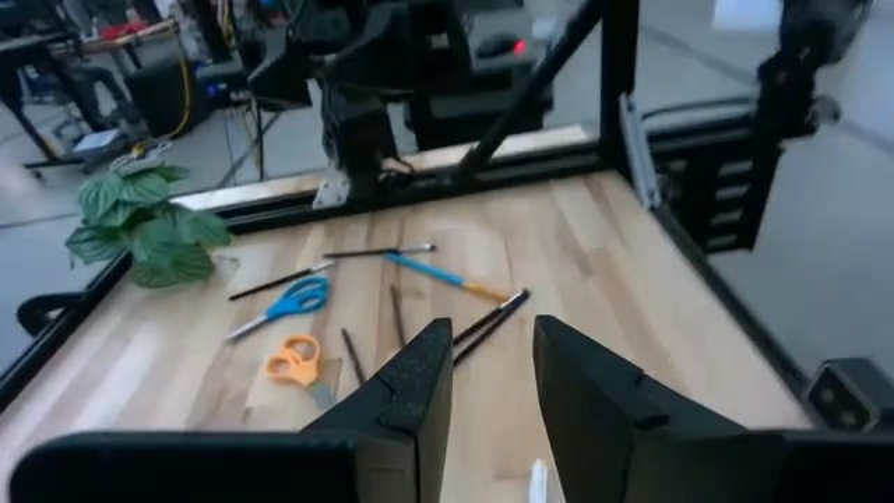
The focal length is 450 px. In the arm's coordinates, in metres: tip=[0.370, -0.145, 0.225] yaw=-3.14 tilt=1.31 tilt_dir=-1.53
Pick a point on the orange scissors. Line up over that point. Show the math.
Orange scissors: pixel (294, 365)
Where the gripper would land: below the picture
Gap right in the picture ≈ -0.202 m
Gap up in the picture ≈ 0.217 m
Picture right, in the arm's axes = (cos(yaw), sin(yaw)) = (cos(-3.14), sin(-3.14)) = (-1.000, -0.002)
Picture up, in the arm's axes = (-sin(yaw), cos(yaw)) = (0.002, -1.000)
Move = gap right × picture right + gap up × picture up = -0.202 × (-1.000, -0.002) + 0.217 × (0.002, -1.000) = (0.202, -0.217) m
Goal = tip + move = (0.370, -0.145) + (0.202, -0.217) = (0.572, -0.362) m
Distance to move = √(0.202² + (-0.217)²) = 0.296 m
Lined up already (within 0.02 m)? 0.296 ≥ 0.02, so no
